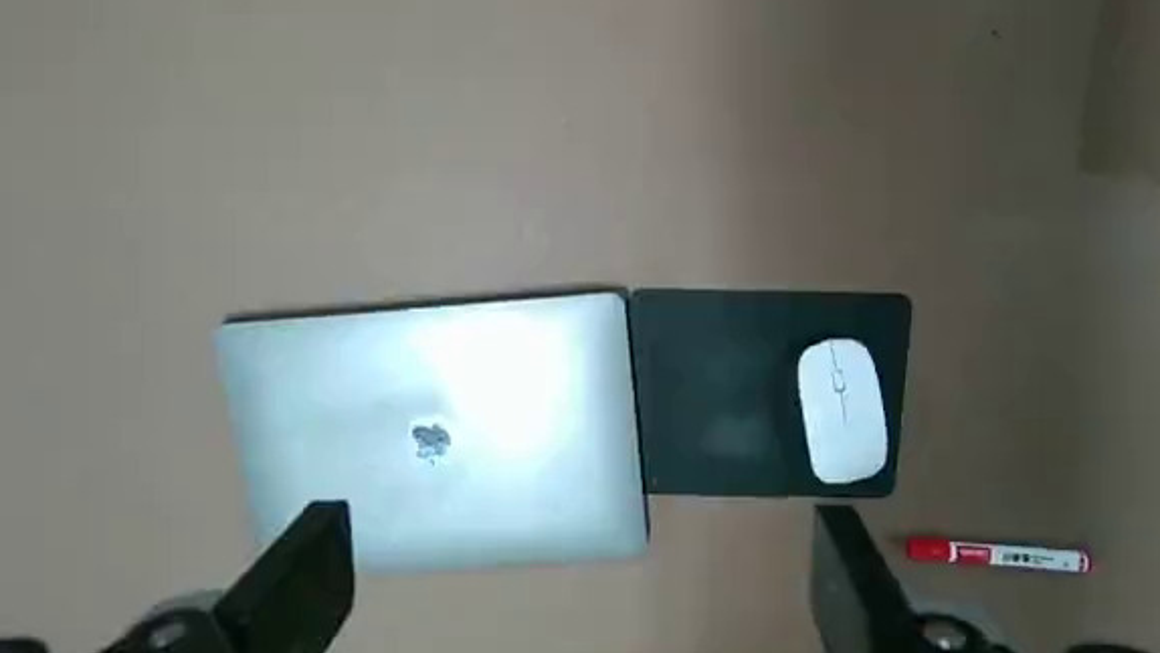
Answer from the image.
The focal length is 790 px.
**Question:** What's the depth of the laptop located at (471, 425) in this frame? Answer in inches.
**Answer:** 23.3 in

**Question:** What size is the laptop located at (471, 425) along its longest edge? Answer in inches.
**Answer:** 12.0 in

